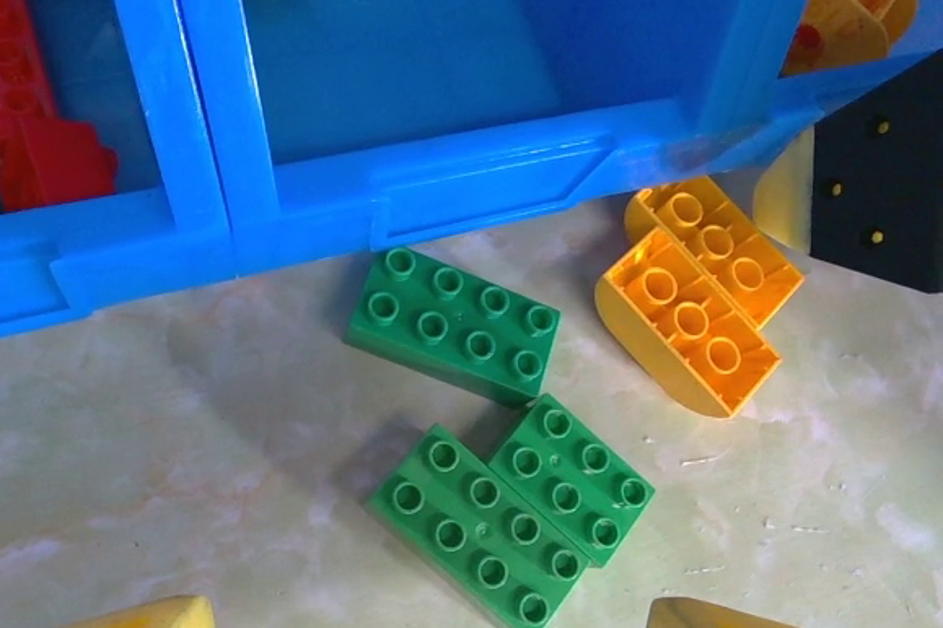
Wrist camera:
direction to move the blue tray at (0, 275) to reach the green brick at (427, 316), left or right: right
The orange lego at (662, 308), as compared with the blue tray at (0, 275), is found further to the right in the image.
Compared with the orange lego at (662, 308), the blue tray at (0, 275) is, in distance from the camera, closer.
